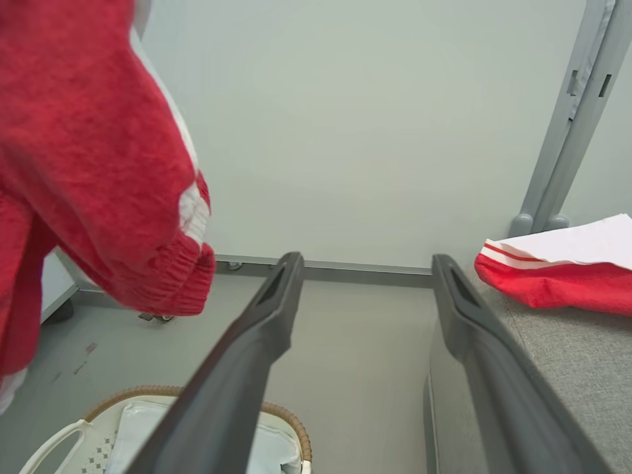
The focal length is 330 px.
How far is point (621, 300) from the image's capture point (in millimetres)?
220

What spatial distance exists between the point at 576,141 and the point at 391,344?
1.711ft

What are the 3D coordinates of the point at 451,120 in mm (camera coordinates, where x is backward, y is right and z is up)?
(-546, 241, 208)

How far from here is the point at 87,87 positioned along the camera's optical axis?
106mm

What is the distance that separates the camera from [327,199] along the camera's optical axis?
0.682 metres

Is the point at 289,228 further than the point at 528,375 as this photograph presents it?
Yes

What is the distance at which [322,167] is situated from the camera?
0.643 m

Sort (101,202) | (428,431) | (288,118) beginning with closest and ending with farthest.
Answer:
(101,202) < (428,431) < (288,118)

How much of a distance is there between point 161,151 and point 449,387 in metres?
0.365

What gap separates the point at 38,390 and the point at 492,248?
819 millimetres

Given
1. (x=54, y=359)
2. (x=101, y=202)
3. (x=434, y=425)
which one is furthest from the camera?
(x=54, y=359)

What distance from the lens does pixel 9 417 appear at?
0.597 m

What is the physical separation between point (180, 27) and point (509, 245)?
60.2cm

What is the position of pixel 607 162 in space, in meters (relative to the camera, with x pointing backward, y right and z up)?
(-0.523, 0.535, 0.137)

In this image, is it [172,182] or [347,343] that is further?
[347,343]

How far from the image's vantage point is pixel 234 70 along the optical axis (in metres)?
0.575

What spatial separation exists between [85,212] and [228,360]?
0.085 m

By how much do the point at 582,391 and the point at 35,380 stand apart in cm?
87.1

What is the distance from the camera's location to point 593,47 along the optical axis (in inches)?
17.65

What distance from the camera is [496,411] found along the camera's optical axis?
0.190ft

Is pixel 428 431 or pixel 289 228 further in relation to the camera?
pixel 289 228

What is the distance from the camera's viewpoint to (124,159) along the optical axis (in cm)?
11.5

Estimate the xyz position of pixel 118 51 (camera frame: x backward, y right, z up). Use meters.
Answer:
(-0.102, -0.060, 0.056)
